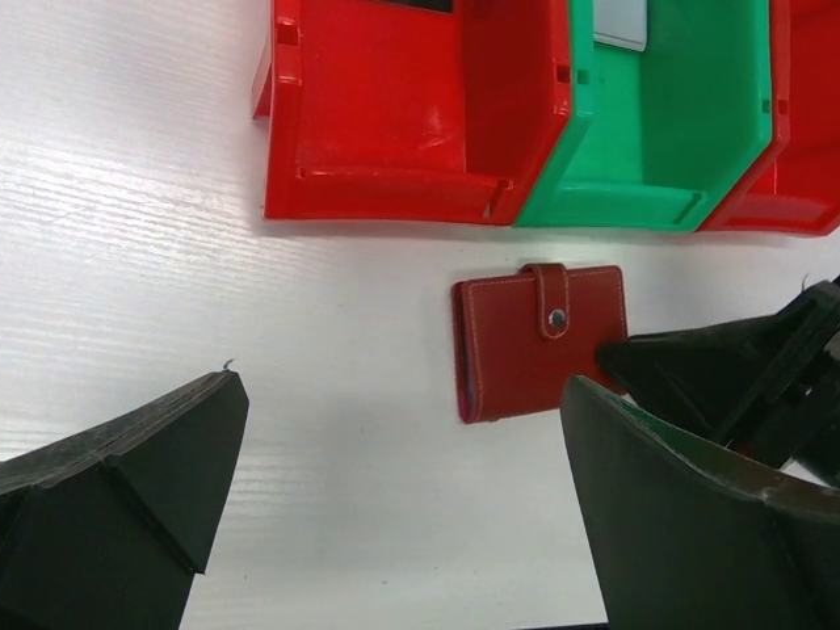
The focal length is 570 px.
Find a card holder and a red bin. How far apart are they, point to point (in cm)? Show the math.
Card holder: pixel (536, 318), depth ~ 30.0 cm
Red bin: pixel (412, 97), depth ~ 28.9 cm
Difference across the image ~ 12.9 cm
Depth difference = 30.0 - 28.9 = 1.1 cm
Total distance = sqrt(difference across the image**2 + depth difference**2) = sqrt(12.9**2 + 1.1**2) = 12.9 cm
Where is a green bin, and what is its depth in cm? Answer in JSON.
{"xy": [663, 141], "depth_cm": 32.9}
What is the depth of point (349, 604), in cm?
28.3
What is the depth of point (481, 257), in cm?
30.7
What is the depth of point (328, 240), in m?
0.275
